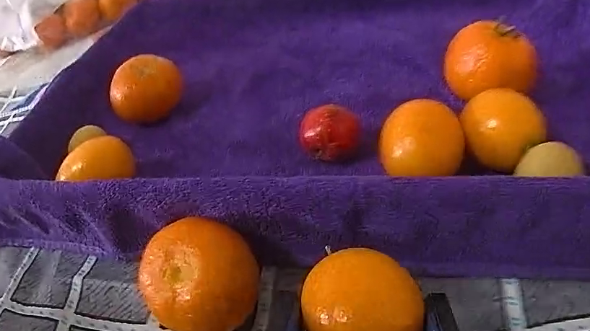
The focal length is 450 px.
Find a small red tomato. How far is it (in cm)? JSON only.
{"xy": [327, 133], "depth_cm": 17.7}
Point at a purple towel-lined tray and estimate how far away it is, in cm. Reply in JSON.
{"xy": [259, 51], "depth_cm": 26.8}
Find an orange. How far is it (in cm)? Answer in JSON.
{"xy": [199, 272], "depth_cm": 12.6}
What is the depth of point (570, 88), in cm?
21.1
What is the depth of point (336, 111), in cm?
18.0
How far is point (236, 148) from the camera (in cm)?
20.2
